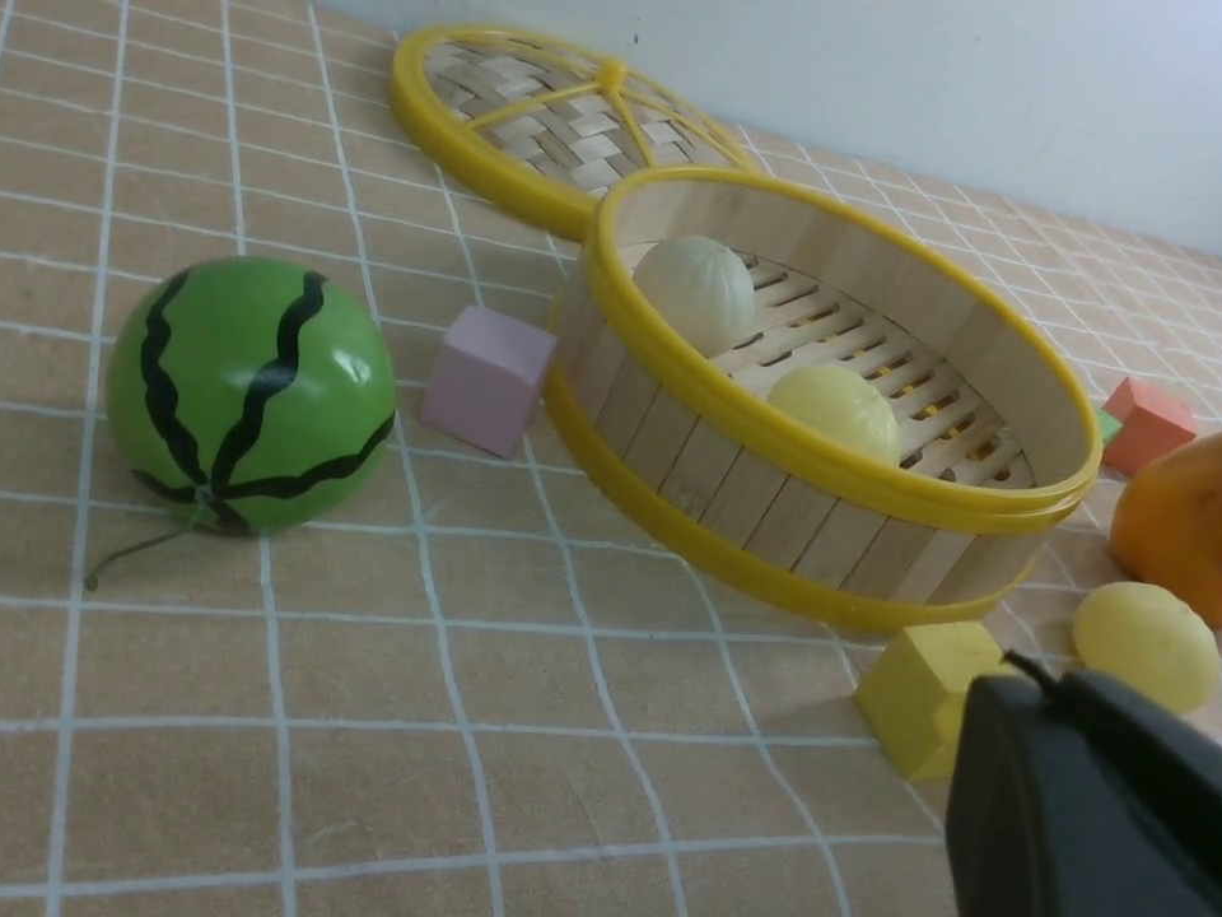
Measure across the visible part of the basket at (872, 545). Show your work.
True span ≈ 19.4 cm
Edges: (572, 274), (1044, 536)
Span in pixels = √((1044 - 572)² + (536 - 274)²) = 540 px
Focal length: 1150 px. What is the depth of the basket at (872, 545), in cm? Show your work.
Depth = focal length · true span / span in pixels = 1150 · 19.4 / 540 = 41.3 cm
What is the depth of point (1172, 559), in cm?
48.7
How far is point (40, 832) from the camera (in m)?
0.24
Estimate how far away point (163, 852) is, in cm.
25.1
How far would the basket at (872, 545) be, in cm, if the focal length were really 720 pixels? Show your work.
Depth = focal length · true span / span in pixels = 720 · 19.4 / 540 = 25.9 cm
